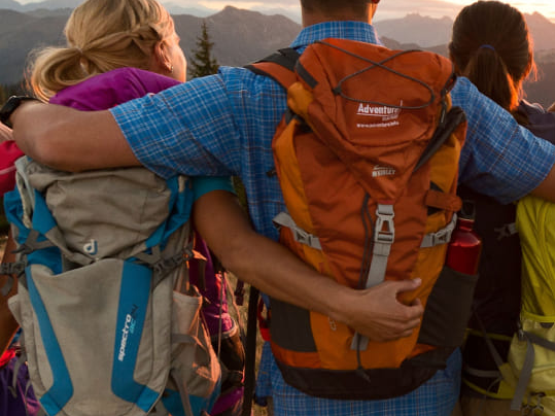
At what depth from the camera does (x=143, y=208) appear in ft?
7.89

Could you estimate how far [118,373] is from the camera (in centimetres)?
239

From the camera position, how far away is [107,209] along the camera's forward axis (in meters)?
2.39

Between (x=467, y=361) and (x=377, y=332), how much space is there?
0.75 meters

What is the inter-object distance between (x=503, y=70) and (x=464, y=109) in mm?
502

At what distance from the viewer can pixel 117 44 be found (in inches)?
111

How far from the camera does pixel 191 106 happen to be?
7.68ft

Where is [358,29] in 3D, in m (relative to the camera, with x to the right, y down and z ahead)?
(0.29, -0.58, 2.49)

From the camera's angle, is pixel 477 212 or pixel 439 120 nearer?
pixel 439 120

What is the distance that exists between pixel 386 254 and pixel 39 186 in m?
1.01

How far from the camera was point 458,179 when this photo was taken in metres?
2.52

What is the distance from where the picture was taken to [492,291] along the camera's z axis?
272cm

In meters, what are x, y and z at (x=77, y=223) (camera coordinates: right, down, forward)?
(-0.53, 0.05, 2.41)

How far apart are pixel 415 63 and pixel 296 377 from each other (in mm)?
1041

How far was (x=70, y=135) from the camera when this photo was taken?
2355 mm

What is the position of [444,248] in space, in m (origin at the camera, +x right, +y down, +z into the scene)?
(0.53, 0.13, 2.29)

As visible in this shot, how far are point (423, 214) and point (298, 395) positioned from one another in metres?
0.84

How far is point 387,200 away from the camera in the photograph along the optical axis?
217cm

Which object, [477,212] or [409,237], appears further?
[477,212]

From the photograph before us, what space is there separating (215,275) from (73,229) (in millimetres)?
610

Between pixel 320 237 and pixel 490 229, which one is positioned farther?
pixel 490 229
